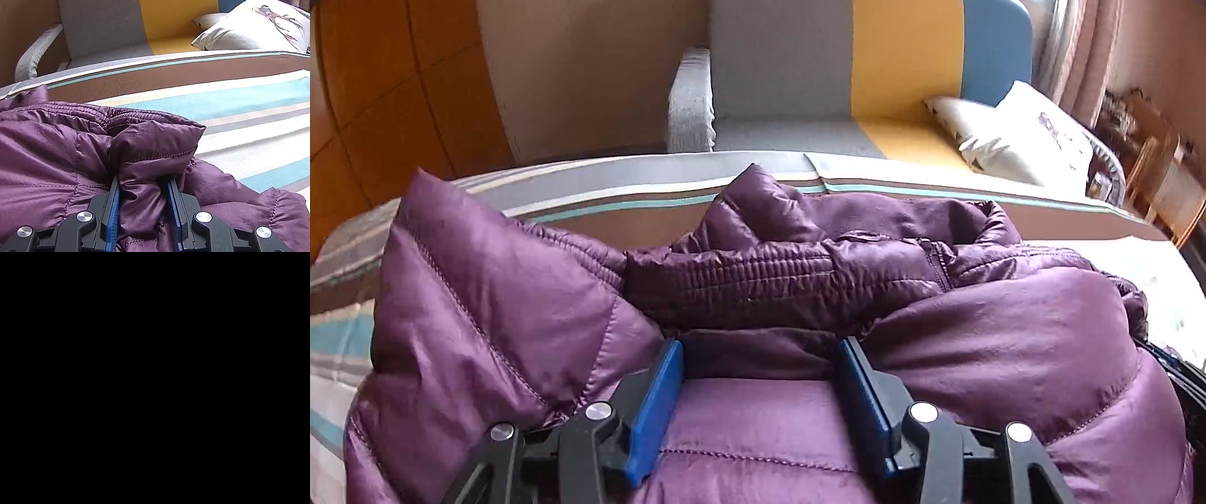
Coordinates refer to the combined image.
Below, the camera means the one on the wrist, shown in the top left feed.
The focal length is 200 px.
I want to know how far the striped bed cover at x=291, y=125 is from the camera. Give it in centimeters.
about 17.1 cm

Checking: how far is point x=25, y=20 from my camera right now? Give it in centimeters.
about 96.6 cm

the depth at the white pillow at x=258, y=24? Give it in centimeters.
about 51.1 cm

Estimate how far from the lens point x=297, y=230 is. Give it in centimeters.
about 7.9 cm

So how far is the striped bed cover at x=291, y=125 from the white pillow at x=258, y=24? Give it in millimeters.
about 503 mm

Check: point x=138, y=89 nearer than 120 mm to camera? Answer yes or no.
no

